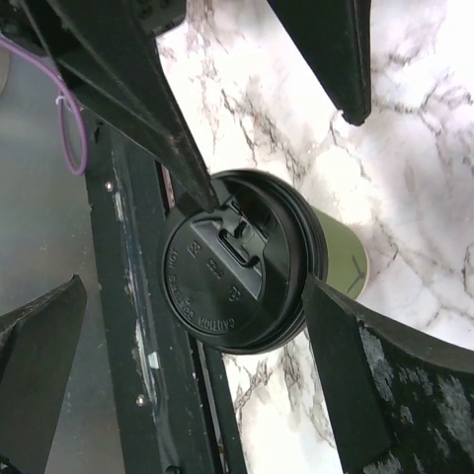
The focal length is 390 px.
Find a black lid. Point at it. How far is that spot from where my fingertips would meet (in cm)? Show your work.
Where the fingertips would meet: at (193, 290), depth ≈ 14.9 cm
Black lid: at (238, 262), depth ≈ 17.2 cm
Forward = object depth − fingertip depth = 17.2 − 14.9 = 2.3 cm
Right of the fingertips ≈ 1.9 cm
Down from the fingertips ≈ -0.9 cm
Total distance = √(forward² + right² + down²) = √(2.3² + 1.9² + (-0.9)²) = 3.1 cm
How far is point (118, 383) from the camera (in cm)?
41.4
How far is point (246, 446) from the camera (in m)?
0.305
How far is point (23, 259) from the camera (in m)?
0.602
